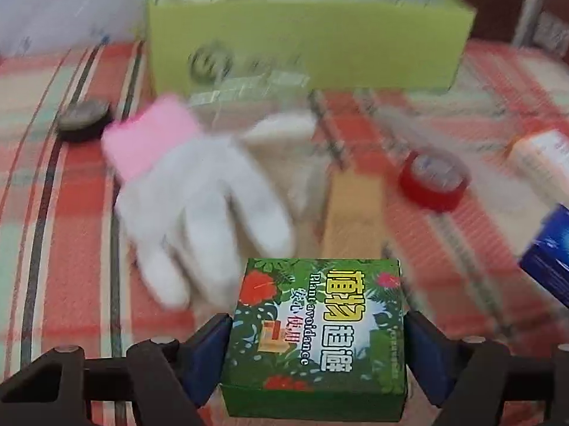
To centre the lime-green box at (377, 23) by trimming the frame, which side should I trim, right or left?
left
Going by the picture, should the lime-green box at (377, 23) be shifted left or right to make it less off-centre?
left
